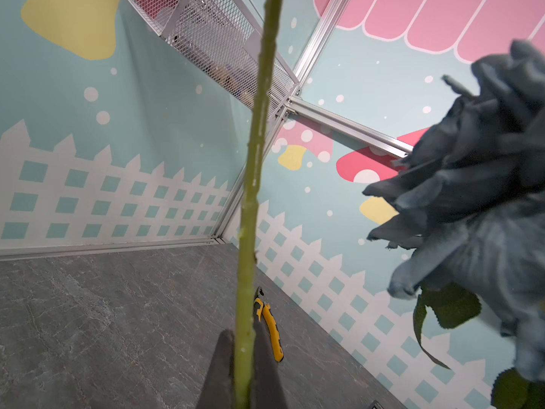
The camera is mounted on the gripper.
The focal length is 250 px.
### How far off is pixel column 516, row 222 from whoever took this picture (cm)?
approximately 8.6 centimetres

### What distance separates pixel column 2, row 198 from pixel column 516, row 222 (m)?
approximately 0.516 metres

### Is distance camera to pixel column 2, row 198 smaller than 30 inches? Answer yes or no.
yes

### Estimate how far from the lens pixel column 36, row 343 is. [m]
approximately 0.234 metres

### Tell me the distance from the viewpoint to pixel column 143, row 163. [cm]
approximately 47.5 centimetres

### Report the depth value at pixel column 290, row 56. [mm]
approximately 677 millimetres

